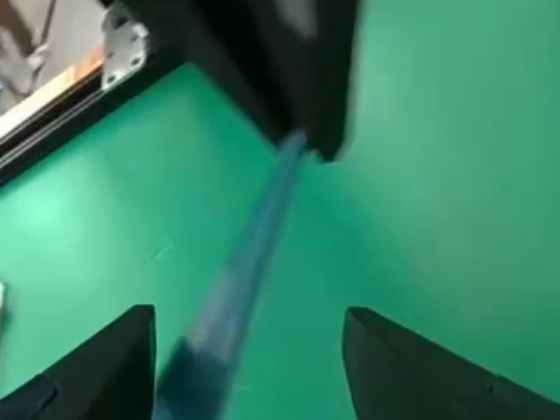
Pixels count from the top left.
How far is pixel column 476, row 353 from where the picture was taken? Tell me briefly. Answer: Around 225 millimetres.
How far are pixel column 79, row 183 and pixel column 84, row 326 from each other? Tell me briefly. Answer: About 163 millimetres apart.
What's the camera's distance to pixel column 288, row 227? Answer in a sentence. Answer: It's roughly 315 millimetres from the lens.
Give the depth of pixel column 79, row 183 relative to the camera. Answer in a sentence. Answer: It's about 463 millimetres away.
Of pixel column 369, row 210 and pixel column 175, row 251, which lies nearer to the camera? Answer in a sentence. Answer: Pixel column 369, row 210 is in front.
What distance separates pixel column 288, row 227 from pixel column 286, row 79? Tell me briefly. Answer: About 209 millimetres, straight-line.
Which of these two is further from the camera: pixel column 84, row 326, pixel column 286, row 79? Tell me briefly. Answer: Farther: pixel column 84, row 326
